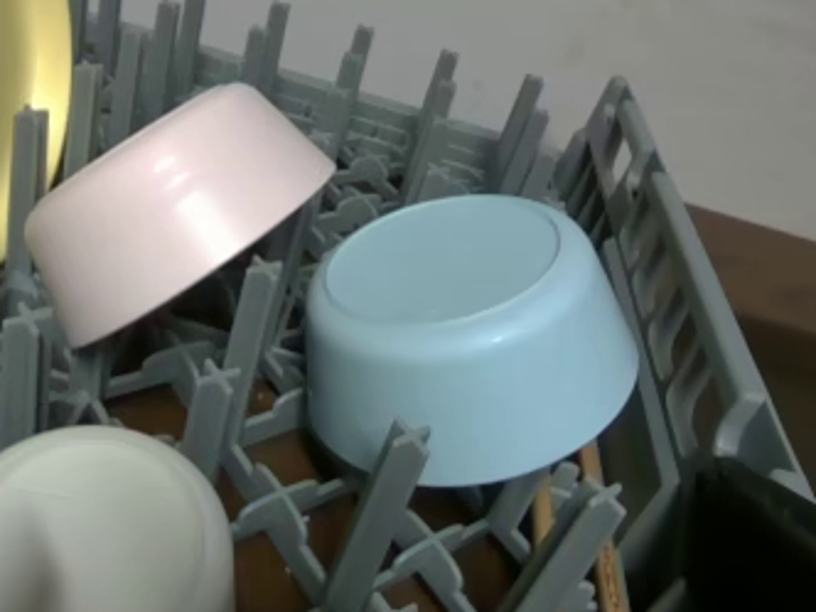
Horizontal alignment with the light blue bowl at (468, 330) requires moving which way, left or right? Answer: For the light blue bowl at (468, 330), it's right.
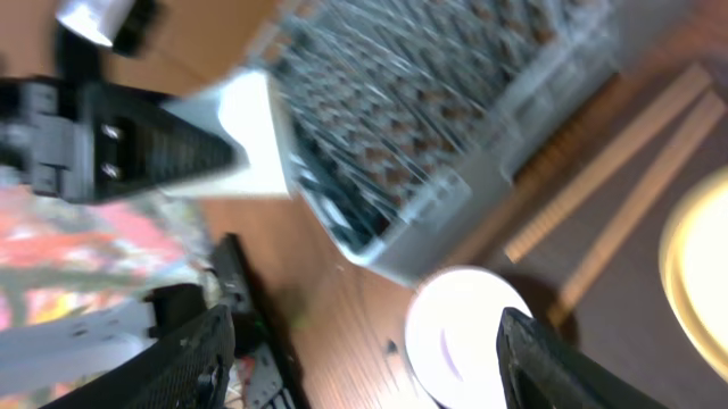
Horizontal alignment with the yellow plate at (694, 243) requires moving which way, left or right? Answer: For the yellow plate at (694, 243), it's right.
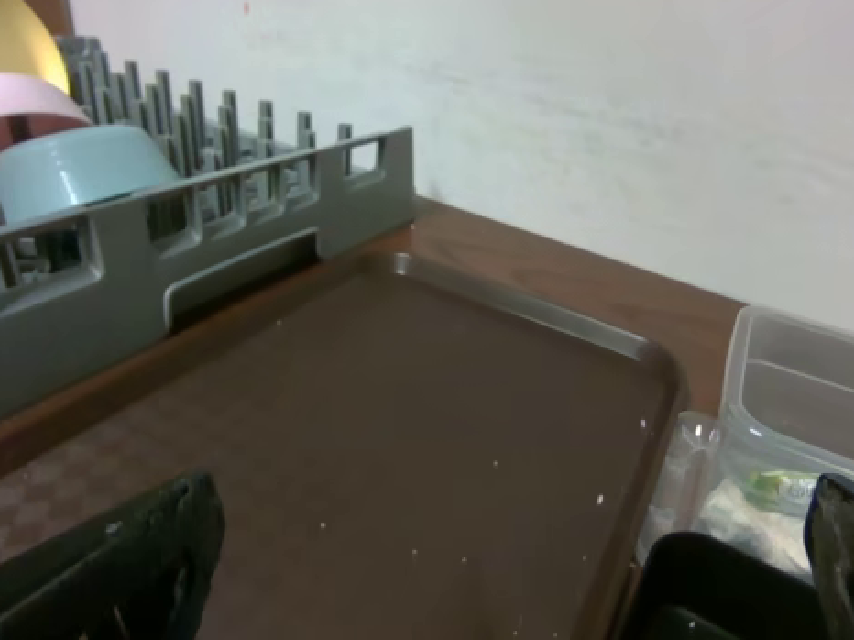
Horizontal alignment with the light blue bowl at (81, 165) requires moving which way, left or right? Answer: For the light blue bowl at (81, 165), it's left.
